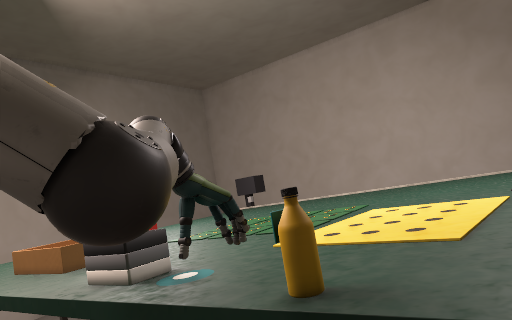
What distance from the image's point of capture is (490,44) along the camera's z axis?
446.7 centimetres

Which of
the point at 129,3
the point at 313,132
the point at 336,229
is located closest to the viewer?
the point at 336,229

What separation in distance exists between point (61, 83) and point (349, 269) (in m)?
5.037

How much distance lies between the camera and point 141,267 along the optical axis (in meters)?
1.103

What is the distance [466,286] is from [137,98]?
5.791 meters

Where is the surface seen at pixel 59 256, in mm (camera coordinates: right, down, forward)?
(-815, 400, 1569)

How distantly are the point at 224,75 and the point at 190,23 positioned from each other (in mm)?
2111

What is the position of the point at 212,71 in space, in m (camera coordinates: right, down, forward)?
(-0.707, -1.438, 6.144)

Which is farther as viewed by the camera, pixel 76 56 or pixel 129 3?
pixel 76 56

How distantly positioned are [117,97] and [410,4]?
4.218m

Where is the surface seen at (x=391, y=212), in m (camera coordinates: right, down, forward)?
(0.603, 0.234, 1.683)

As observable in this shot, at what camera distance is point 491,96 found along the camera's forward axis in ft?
14.692

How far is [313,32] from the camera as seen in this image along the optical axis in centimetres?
523.8

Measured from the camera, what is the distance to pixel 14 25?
3766 mm

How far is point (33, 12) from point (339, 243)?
12.428ft

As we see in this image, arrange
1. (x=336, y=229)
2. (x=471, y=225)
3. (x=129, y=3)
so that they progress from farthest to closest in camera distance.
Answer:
(x=129, y=3) > (x=336, y=229) > (x=471, y=225)

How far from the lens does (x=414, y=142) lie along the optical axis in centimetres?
498.5

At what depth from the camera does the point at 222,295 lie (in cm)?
79.6

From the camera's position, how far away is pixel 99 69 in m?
5.259

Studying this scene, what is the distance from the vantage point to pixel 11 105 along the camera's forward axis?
24.4 cm

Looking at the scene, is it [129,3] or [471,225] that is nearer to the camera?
[471,225]

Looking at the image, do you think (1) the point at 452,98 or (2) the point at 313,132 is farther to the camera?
(2) the point at 313,132

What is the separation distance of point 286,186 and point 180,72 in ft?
8.101
